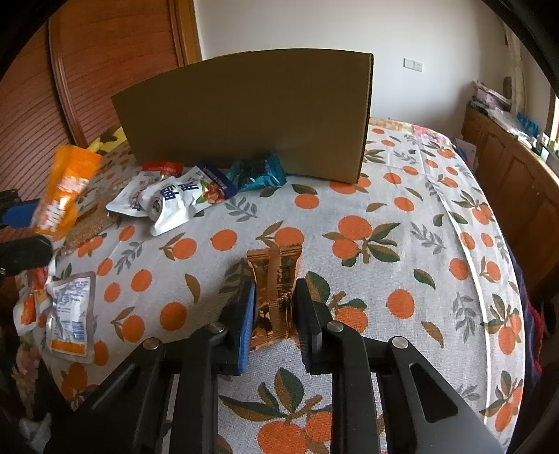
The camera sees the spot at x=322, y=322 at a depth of 3.3 inches.
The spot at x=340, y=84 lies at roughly 5.0 inches from the camera.
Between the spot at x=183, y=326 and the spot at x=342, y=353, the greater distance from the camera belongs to the spot at x=183, y=326.
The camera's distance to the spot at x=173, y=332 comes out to 4.4 inches.
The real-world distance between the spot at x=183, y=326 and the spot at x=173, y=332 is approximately 0.3 inches.
